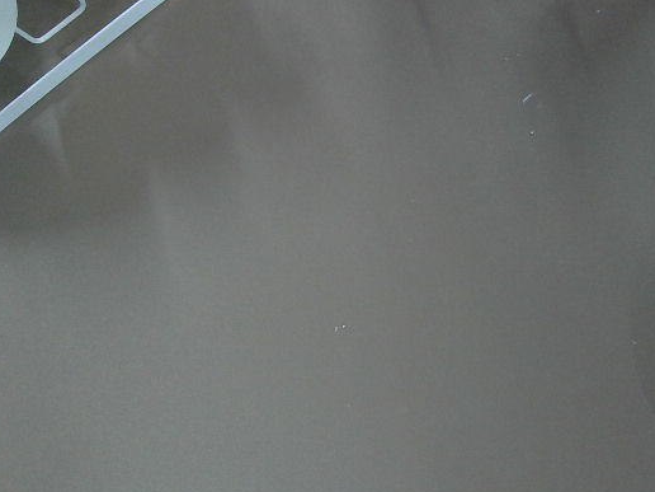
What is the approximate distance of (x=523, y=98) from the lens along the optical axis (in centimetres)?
37.5

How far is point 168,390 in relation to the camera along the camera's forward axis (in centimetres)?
37.1

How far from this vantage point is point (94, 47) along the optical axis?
1.312 feet

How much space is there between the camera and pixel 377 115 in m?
0.382

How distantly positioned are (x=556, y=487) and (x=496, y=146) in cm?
21.1

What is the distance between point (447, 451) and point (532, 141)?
0.200 metres

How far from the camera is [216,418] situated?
36.6cm

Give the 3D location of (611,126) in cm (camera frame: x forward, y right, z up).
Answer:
(36.8, 18.0, 7.6)

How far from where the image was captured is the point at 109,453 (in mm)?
368

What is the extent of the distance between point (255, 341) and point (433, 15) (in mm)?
240

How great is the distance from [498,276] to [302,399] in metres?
0.143

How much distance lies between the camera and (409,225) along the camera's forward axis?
1.216 ft

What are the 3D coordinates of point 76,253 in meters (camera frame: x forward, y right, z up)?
(0.388, -0.161, -0.005)

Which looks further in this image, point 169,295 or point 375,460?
point 169,295

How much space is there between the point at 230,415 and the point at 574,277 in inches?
8.99

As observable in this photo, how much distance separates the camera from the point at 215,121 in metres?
0.391

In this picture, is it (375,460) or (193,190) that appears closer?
(375,460)

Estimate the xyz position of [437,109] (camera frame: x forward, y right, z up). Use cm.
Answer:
(37.9, 7.1, 8.7)

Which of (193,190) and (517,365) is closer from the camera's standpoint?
(517,365)

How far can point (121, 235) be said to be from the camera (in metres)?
0.387
